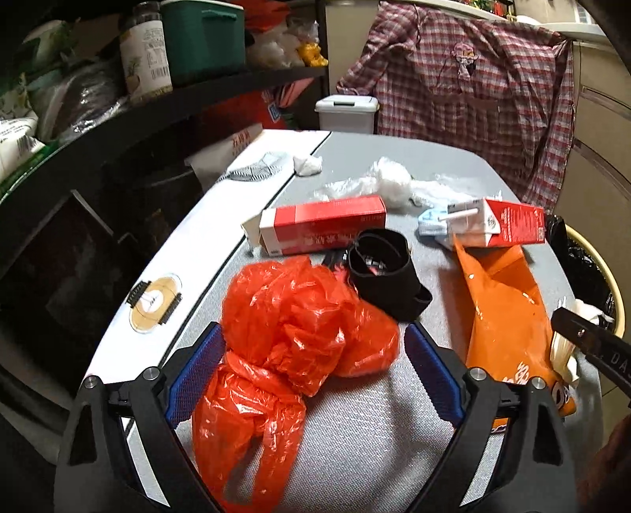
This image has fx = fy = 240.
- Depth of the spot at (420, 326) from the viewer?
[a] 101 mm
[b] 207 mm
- a
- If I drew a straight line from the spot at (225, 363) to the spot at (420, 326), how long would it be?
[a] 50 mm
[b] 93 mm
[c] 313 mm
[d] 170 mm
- b
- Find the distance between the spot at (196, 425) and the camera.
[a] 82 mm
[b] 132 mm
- a
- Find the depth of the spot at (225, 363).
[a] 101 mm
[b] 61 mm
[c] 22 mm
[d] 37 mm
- a
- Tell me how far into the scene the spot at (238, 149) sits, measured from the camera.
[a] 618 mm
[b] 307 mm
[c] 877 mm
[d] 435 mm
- d
